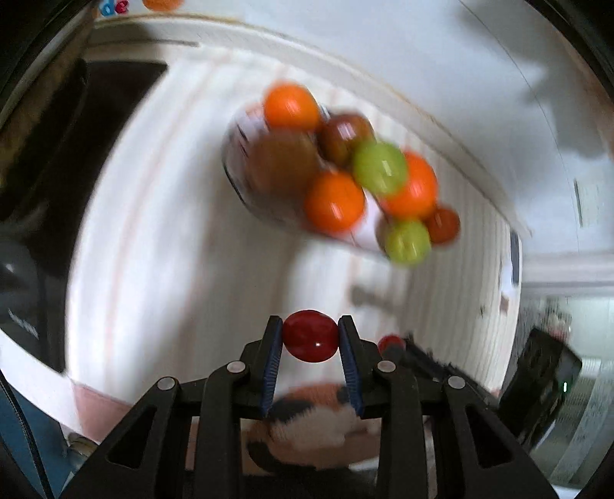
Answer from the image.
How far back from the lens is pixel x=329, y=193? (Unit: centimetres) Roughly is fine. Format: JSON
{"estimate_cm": 20}
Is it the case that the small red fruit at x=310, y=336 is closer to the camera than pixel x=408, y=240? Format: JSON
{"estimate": true}
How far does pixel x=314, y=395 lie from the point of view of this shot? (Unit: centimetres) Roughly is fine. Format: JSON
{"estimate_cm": 24}
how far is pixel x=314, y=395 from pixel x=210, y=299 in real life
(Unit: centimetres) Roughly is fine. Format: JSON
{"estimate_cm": 16}
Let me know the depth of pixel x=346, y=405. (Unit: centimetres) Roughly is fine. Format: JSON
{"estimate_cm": 26}
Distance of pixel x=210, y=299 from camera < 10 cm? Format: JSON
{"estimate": false}
